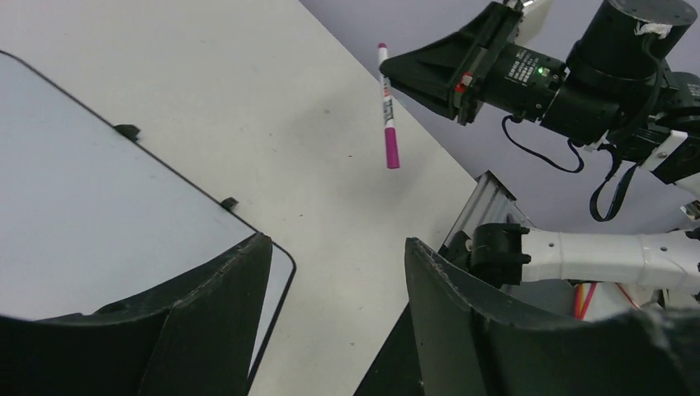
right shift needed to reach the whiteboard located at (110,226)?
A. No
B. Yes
A
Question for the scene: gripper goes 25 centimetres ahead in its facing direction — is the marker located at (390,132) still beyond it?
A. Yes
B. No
B
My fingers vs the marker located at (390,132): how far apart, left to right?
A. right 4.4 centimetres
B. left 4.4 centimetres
A
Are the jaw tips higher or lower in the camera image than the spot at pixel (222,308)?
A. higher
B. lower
A
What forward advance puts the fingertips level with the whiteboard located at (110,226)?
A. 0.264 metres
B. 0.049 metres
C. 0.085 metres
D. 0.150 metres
D
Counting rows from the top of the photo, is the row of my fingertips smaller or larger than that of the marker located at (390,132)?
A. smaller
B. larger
B
